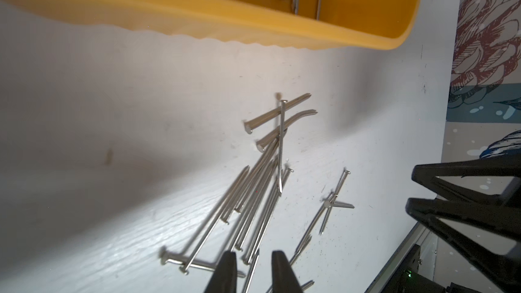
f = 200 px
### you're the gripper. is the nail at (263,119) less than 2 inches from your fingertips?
no

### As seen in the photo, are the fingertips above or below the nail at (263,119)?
below

